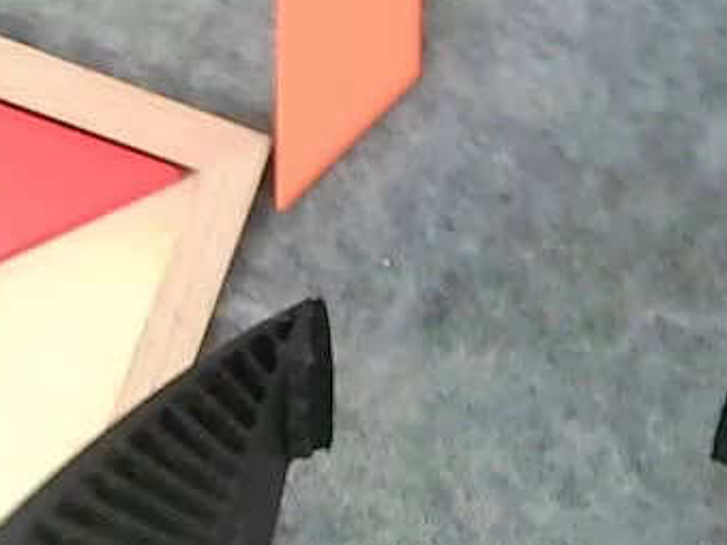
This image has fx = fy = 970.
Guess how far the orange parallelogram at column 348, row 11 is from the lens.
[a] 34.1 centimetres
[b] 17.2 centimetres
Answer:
[b] 17.2 centimetres
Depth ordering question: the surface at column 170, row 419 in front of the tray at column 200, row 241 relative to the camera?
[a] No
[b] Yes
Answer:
[b] Yes
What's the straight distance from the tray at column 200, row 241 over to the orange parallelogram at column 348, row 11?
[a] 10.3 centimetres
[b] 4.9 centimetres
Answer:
[b] 4.9 centimetres
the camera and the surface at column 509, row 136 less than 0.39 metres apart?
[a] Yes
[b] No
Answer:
[a] Yes
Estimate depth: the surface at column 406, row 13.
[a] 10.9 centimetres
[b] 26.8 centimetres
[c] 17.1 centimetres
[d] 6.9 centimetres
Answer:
[c] 17.1 centimetres
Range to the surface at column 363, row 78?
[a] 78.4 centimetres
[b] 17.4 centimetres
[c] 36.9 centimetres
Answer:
[b] 17.4 centimetres
